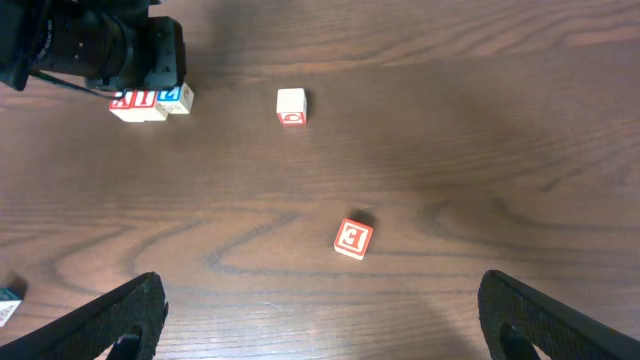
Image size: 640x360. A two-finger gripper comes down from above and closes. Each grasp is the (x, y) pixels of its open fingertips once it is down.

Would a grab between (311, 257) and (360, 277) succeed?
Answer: No

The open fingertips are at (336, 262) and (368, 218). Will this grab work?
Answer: Yes

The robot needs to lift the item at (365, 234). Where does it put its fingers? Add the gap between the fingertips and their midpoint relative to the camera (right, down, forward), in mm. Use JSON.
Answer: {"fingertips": [[329, 231], [377, 250]], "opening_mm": 53, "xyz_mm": [37, 64, 334]}

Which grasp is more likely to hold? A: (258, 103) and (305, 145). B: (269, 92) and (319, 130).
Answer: B

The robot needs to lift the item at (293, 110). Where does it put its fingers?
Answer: [[272, 111], [316, 111]]

